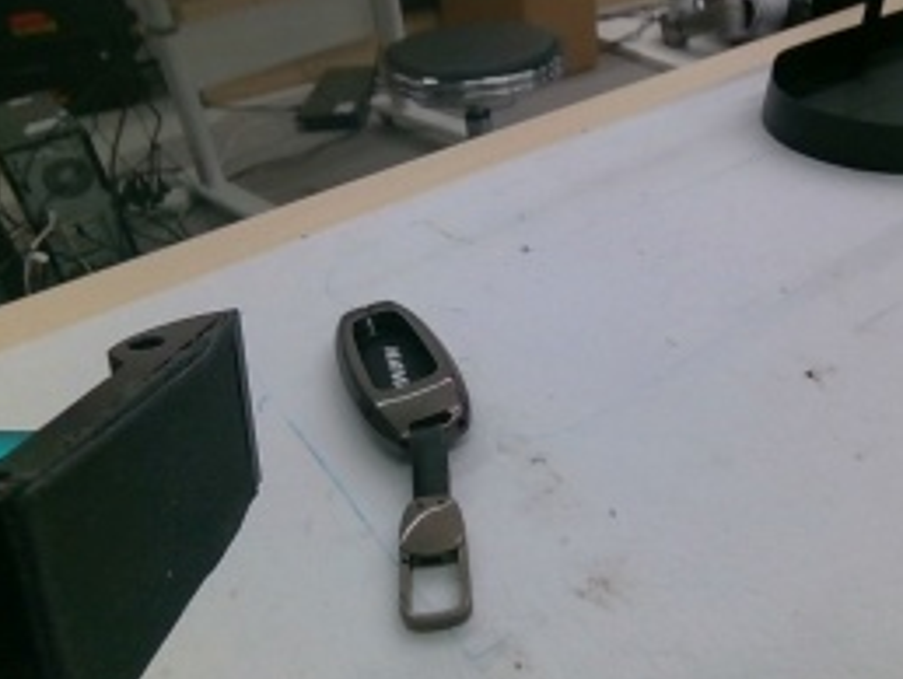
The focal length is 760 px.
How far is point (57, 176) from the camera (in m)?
1.449
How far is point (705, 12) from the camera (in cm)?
252.0
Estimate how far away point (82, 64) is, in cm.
235.7
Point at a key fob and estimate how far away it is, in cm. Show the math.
Position in the image: (400, 379)
Edge pixels: (353, 401), (447, 354)
Size in the image = sqrt((447 - 353)^2 + (401 - 354)^2) = 105 px
Physical size ≈ 3.9 cm
Distance from the camera = focal length * physical size / size in the image = 760 * 3.9 / 105 = 28.2 cm
